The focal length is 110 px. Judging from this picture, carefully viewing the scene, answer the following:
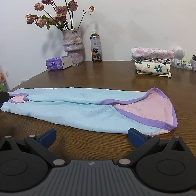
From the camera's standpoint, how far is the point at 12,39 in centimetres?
92.4

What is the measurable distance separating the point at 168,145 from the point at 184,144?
0.017 meters

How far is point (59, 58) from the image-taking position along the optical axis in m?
0.581

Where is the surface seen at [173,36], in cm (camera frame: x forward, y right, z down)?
(50.5, 47.3, -38.2)

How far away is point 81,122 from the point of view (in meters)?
0.193

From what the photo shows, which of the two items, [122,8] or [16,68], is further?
[16,68]

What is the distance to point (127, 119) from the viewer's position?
0.196 meters

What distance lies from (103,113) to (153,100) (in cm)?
12.7

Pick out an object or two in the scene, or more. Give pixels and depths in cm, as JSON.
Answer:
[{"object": "tea bottle", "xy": [96, 46], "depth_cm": 65.7}, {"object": "garment", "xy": [86, 110], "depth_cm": 22.5}, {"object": "tissue pack", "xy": [58, 63], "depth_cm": 58.7}, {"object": "desk", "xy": [122, 71], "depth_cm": 47.5}]

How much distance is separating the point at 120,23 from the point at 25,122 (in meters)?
0.721

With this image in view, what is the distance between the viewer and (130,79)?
38.0cm

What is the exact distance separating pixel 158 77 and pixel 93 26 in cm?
55.2

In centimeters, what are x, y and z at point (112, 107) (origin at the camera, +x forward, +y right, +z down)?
(22.1, 2.9, 1.8)

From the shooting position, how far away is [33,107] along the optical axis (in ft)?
0.823

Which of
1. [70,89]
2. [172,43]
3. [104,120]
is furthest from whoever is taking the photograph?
[172,43]

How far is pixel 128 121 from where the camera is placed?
191mm

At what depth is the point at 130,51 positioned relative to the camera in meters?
0.663

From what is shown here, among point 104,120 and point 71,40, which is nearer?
point 104,120
